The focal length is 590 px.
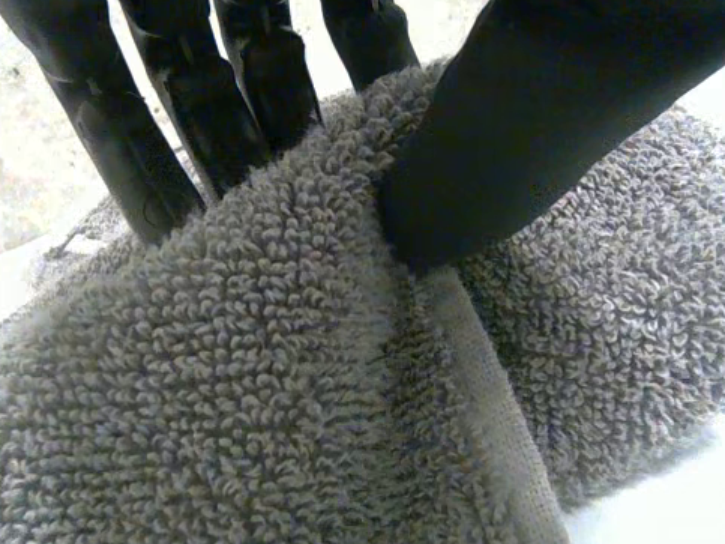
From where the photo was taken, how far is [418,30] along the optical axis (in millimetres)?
814

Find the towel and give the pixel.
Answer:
(308, 468)

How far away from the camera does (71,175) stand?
0.576 meters

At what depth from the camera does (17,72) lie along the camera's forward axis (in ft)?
1.755

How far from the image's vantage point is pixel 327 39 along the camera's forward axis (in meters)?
0.728

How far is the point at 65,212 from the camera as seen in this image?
1.895 feet

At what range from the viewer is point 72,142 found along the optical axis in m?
0.573

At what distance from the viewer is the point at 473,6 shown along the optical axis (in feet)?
2.850
